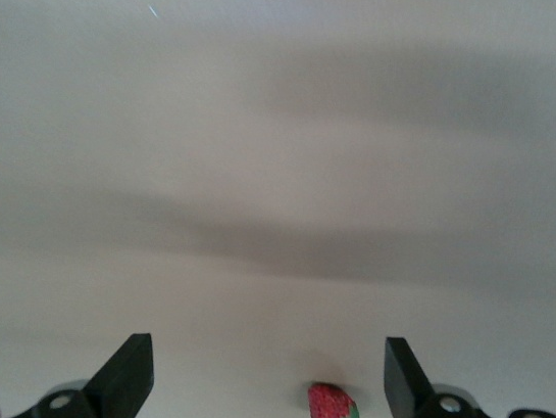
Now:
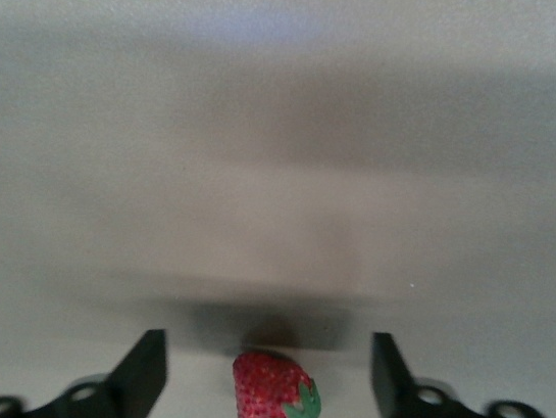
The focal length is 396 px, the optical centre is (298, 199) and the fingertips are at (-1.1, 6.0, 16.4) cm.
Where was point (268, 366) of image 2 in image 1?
[330, 394]
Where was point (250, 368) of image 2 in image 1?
[319, 395]
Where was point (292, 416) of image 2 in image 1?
out of view
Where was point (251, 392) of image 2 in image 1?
[321, 410]
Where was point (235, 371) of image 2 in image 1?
[309, 395]
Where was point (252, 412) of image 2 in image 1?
out of view
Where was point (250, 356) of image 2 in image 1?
[318, 387]
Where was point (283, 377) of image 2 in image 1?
[339, 401]
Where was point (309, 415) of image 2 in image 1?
out of view
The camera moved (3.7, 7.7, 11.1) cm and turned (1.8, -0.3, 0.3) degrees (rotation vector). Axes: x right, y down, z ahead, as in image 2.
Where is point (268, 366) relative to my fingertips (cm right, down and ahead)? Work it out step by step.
Match in image 1: (330, 394)
Lens distortion: small
Without the rotation = (330, 394) rotated by (-1.8, 0.3, -0.3) degrees = (334, 410)
Shift in x = 334 - 268 = 66 px
Pixels from centre = 334 - 298 = 36 px
Depth = (focal length * move right - pixels from centre * move ahead) / shift = (396 * 3.7 - 36 * 11.1) / 66 = (1465.2 - 399.6) / 66 = 1065.6 / 66 = 16.1 cm
Right of the camera = (x - centre x) * depth / focal length = (268 - 298) * 16.1 / 396 = -1.2 cm
Down from the camera = (y - centre y) * depth / focal length = (366 - 199) * 16.1 / 396 = 6.8 cm
From the fingertips = (right, down, depth) - fingertips = (-1.2, 6.8, 16.1) - (-1.1, 6.0, 16.4) = (-0.1, 0.8, -0.3) cm
Between the fingers? yes
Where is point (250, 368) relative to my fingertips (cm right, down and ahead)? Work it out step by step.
Match in image 1: (319, 395)
Lens distortion: small
Without the rotation = (319, 395) rotated by (-1.8, 0.3, -0.3) degrees = (323, 411)
Shift in x = 323 - 250 = 73 px
Pixels from centre = 323 - 298 = 25 px
Depth = (focal length * move right - pixels from centre * move ahead) / shift = (396 * 3.7 - 25 * 11.1) / 73 = (1465.2 - 277.5) / 73 = 1187.7 / 73 = 16.3 cm
Right of the camera = (x - centre x) * depth / focal length = (250 - 298) * 16.3 / 396 = -2.0 cm
Down from the camera = (y - centre y) * depth / focal length = (368 - 199) * 16.3 / 396 = 7.0 cm
From the fingertips = (right, down, depth) - fingertips = (-2.0, 7.0, 16.3) - (-1.1, 6.0, 16.4) = (-0.9, 1.0, -0.1) cm
Between the fingers? yes
